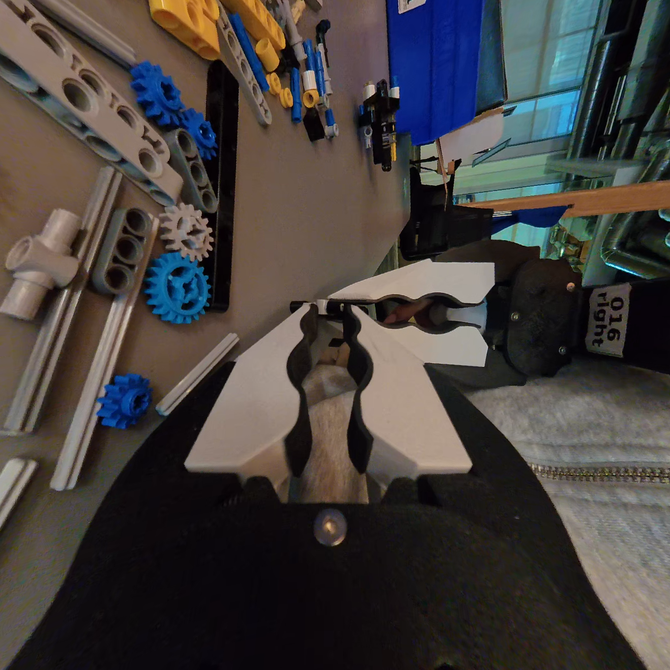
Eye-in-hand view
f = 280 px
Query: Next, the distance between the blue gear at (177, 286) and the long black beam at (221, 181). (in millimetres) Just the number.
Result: 42
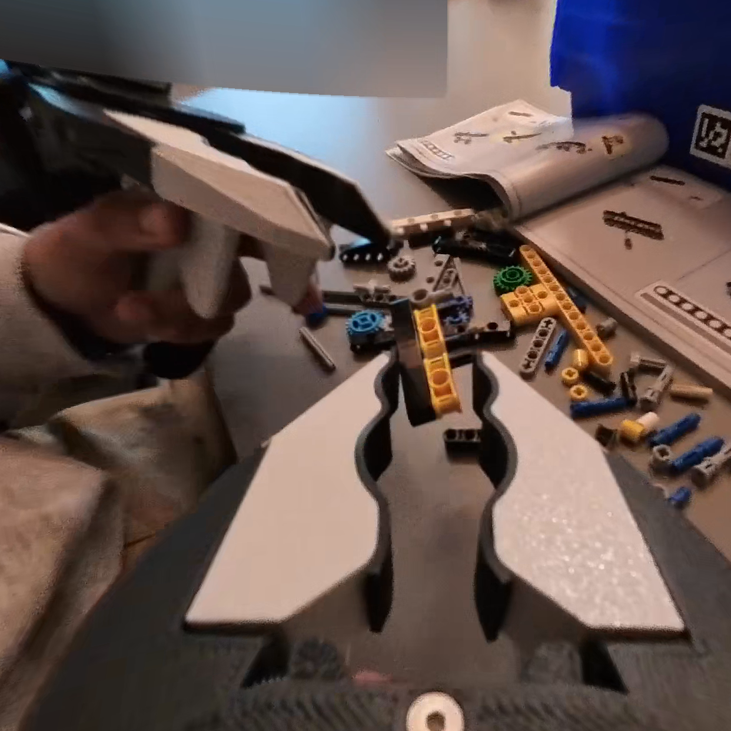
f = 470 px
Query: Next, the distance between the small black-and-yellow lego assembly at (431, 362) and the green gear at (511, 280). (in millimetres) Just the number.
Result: 135
